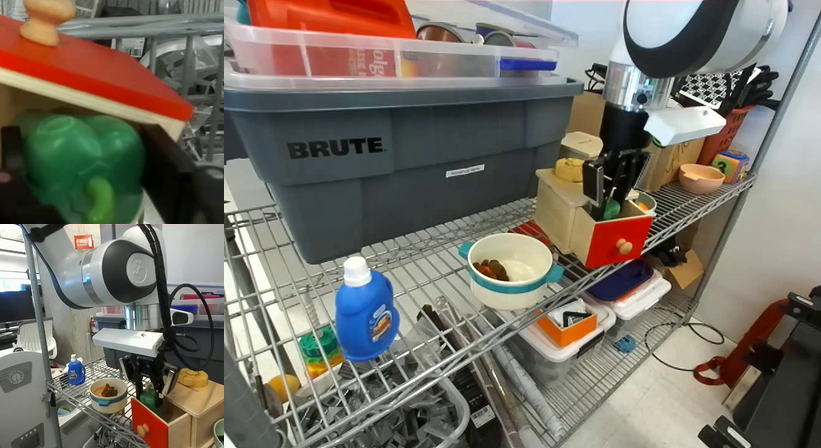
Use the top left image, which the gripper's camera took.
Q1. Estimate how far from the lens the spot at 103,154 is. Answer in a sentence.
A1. Along the camera's viewing axis, the spot at 103,154 is 5.7 inches out.

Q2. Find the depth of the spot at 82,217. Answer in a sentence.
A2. The camera is separated from the spot at 82,217 by 5.6 inches.

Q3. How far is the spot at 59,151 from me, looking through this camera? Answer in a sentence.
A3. Measured from the camera, the spot at 59,151 is 5.4 inches away.

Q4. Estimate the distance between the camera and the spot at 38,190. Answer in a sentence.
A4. In this image, the depth of the spot at 38,190 is roughly 5.5 inches.

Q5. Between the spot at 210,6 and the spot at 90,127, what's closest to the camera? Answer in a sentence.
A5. Looking at the spot at 210,6 and the spot at 90,127, the camera sits closer to the spot at 90,127.

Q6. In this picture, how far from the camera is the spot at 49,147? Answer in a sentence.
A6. The depth of the spot at 49,147 is 5.5 inches.

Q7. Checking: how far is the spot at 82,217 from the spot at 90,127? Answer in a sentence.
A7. A string stretched from the spot at 82,217 to the spot at 90,127 would measure 1.1 inches.

